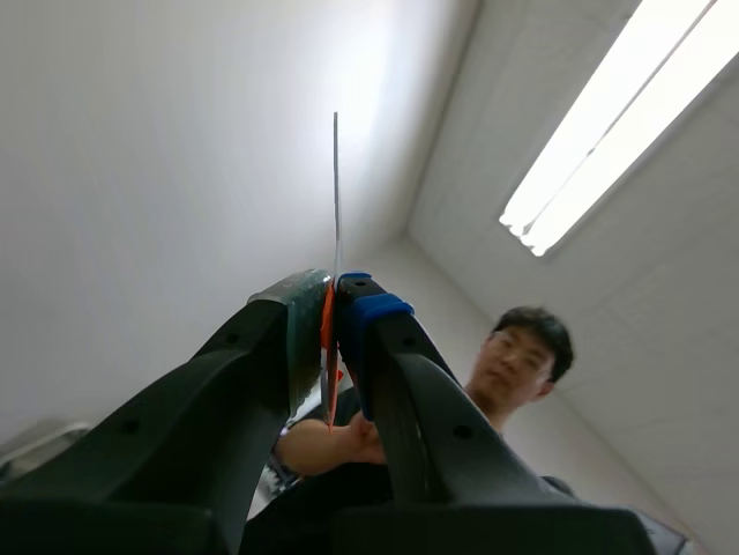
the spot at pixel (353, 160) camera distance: 5.7 ft
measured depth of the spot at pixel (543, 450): 7.8 ft
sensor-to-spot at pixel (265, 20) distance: 3.4 ft
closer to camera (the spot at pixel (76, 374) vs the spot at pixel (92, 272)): the spot at pixel (92, 272)
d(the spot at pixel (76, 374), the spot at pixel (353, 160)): 4.2 ft
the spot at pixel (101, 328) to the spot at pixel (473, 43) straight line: 5.3 ft
